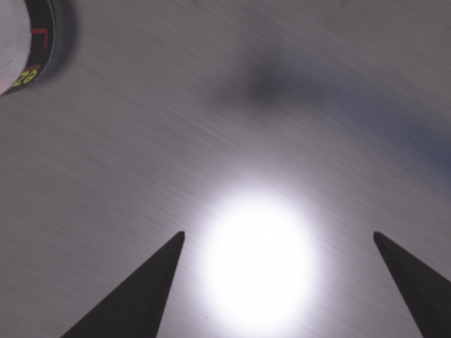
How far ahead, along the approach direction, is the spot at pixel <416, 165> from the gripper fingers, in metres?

0.106 metres forward.

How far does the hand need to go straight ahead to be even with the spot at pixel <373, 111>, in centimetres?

It's 10.5 centimetres.

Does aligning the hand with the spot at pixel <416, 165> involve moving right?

Yep

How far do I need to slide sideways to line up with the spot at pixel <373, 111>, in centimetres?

6.3 centimetres to the right to line up with the spot at pixel <373, 111>.

